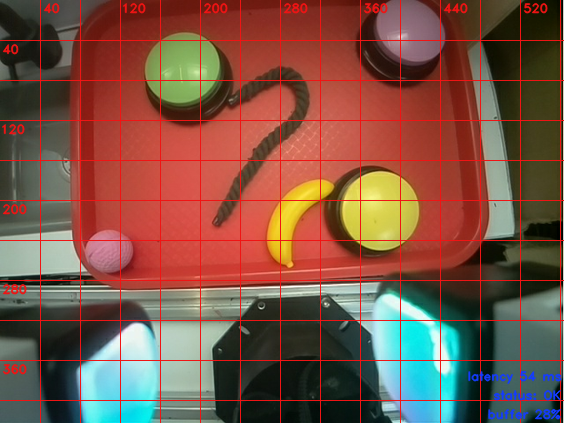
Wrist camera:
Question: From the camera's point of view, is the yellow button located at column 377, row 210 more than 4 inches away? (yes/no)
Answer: yes

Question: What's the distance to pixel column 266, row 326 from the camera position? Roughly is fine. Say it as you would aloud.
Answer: ten inches

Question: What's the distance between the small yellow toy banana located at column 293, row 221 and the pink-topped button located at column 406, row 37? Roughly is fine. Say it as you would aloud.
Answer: eight inches

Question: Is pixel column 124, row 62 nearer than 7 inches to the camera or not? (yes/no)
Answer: no

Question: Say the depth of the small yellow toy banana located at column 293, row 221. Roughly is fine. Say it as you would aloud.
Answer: eleven inches

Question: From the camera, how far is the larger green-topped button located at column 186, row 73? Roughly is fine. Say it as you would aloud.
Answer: ten inches

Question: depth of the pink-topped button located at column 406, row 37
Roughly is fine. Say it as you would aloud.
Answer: ten inches

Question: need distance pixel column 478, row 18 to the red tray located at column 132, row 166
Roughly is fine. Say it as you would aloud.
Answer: fifteen inches

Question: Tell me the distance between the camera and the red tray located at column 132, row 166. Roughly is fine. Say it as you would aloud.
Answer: eleven inches

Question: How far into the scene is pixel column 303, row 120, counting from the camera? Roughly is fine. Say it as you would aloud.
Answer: eleven inches

